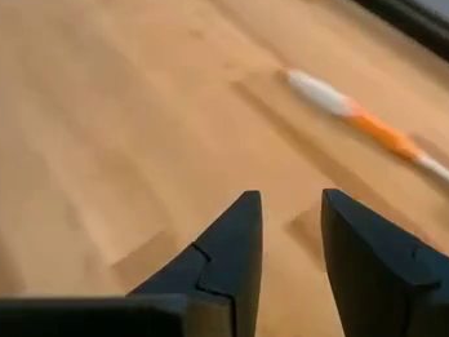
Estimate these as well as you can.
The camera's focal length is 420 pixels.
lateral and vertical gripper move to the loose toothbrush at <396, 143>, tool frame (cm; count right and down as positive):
[7.9, 4.6]
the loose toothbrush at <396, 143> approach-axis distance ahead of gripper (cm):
15.4
